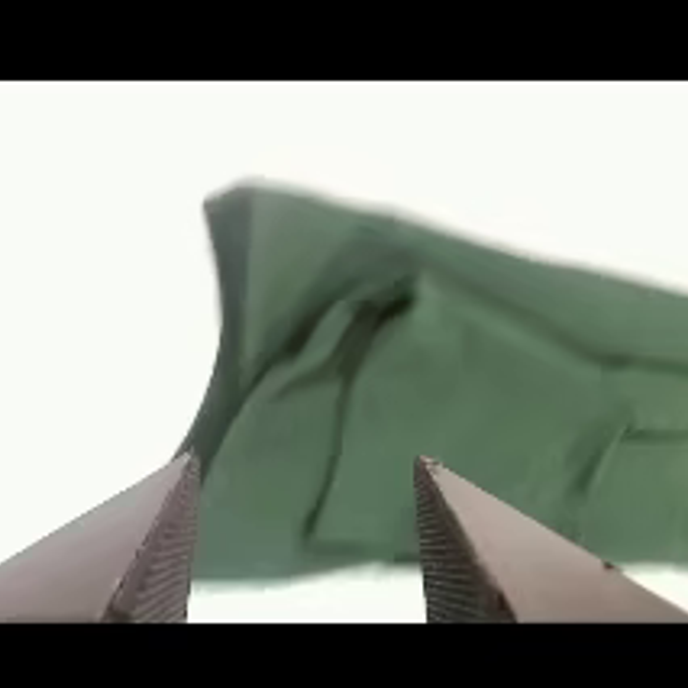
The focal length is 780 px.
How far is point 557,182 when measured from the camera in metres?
0.434

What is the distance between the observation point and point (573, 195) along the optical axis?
0.440 m

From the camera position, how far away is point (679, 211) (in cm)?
47.3

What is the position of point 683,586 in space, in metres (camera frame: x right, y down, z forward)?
(0.222, 0.159, 0.511)

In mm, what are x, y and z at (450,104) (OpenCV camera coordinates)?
(53, -119, 390)

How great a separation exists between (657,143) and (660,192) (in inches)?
1.24

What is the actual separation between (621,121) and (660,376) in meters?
0.145

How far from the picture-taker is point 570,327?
42.4 cm

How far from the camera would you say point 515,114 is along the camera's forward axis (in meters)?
0.406

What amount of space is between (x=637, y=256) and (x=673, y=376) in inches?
2.89

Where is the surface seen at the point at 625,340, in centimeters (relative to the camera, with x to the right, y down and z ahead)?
(15.6, -0.2, 43.8)

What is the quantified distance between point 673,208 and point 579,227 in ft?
0.221

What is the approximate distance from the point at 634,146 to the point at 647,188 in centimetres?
3.1

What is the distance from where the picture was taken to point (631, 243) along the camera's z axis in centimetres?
46.4

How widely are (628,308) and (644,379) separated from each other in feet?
0.142

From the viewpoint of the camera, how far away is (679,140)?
45.1 centimetres

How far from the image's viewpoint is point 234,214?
1.147 ft

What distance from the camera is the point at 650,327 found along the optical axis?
1.456 feet
